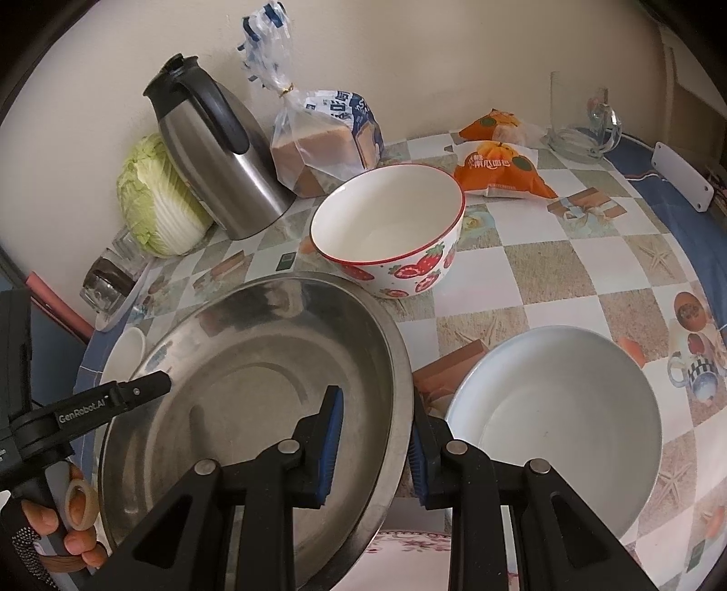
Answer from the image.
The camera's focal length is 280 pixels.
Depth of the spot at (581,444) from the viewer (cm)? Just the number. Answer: 10.9
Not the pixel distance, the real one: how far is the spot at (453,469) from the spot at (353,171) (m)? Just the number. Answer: 0.311
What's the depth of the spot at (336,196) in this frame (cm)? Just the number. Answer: 21.5
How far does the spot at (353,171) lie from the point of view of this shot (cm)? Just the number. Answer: 29.0
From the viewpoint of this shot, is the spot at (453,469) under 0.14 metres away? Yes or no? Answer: yes
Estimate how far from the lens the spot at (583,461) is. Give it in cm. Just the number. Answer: 10.5
